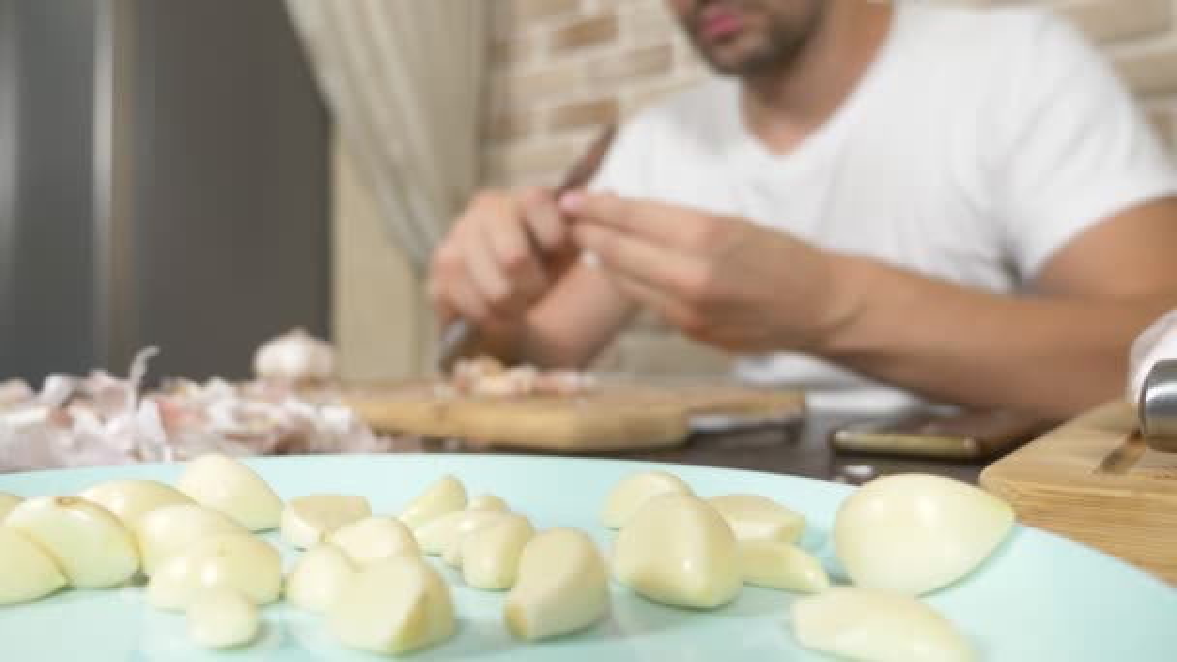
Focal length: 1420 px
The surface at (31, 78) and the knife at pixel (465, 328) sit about 0.57 meters from each other.
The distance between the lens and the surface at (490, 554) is 0.35 meters.
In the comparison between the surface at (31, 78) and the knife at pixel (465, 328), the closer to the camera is the knife at pixel (465, 328).
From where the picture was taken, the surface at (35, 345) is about 1.29 meters away.
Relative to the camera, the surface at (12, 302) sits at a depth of 1.31 meters.
